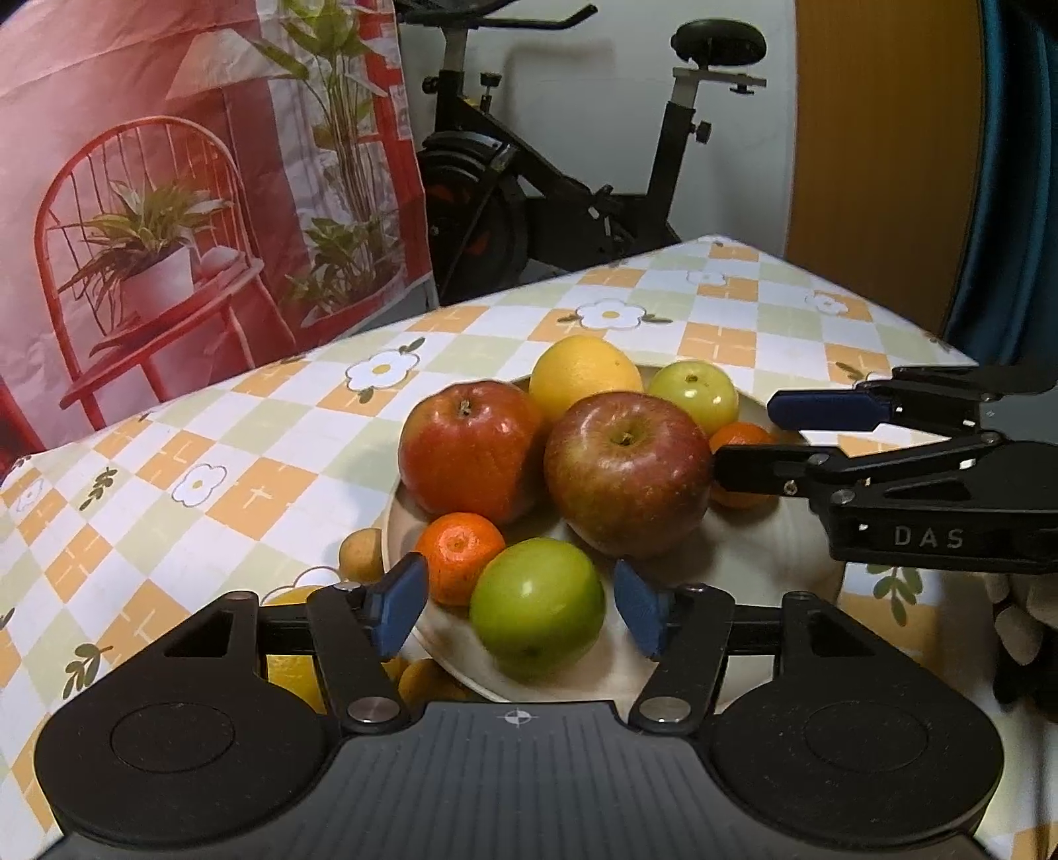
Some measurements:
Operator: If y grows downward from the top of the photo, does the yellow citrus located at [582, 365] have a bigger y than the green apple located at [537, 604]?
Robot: no
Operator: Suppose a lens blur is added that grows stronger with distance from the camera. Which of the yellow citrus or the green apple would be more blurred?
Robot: the yellow citrus
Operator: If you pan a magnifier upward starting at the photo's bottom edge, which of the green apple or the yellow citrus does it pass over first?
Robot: the green apple
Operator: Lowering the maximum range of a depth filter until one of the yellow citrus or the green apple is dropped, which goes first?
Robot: the yellow citrus
